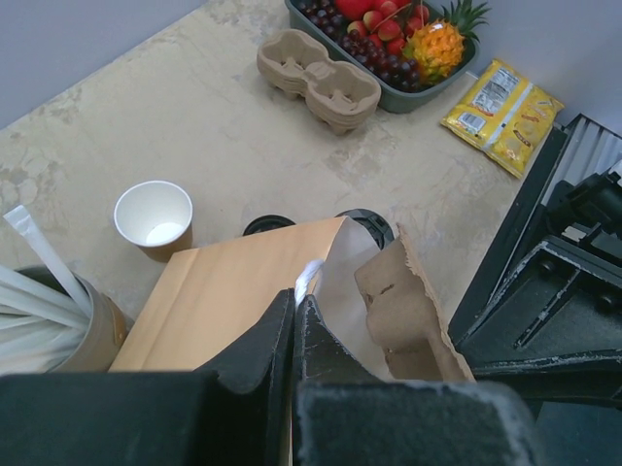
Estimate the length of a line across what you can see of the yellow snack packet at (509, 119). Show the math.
Actual span ≈ 16.1 cm
Opposite edges: (469, 90), (540, 141)
Apparent span = √((540 − 469)² + (141 − 90)²) = 87 px
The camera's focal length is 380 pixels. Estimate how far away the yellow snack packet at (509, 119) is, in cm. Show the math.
Depth = focal length × actual span ÷ apparent span = 380 × 16.1 ÷ 87 = 70.3 cm
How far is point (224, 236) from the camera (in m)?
0.540
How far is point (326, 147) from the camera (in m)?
0.636
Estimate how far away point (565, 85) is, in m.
0.739
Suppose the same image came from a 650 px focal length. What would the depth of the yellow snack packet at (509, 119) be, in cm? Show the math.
Depth = focal length × actual span ÷ apparent span = 650 × 16.1 ÷ 87 = 120.3 cm
